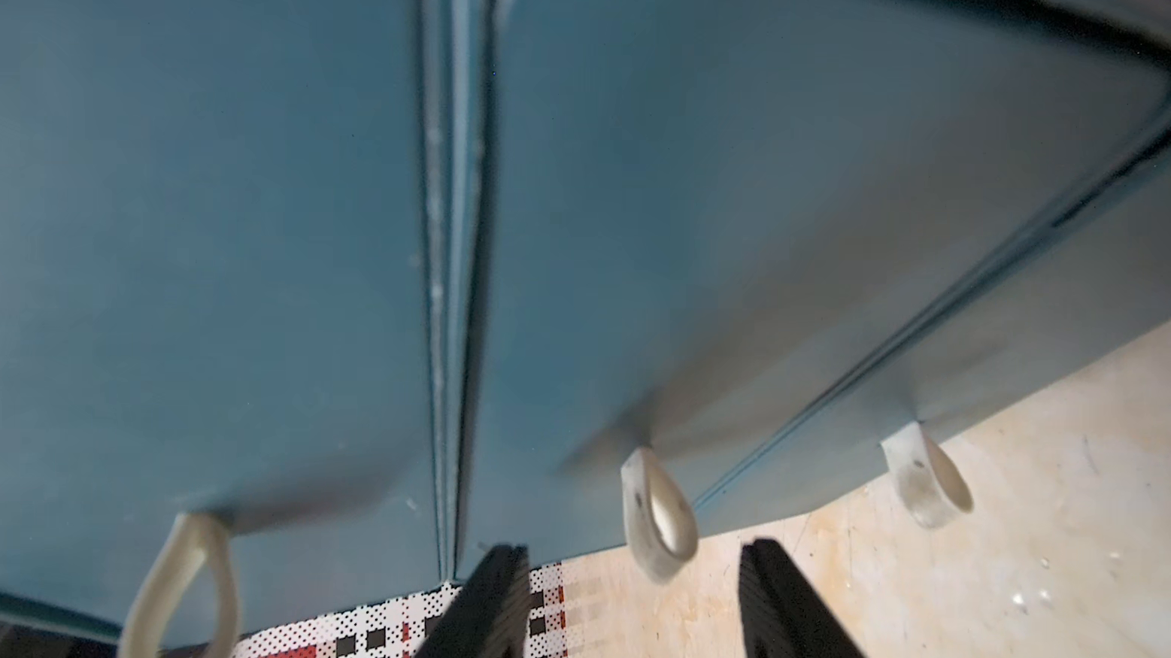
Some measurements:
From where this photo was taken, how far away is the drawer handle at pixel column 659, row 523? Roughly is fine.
Approximately 4 in.
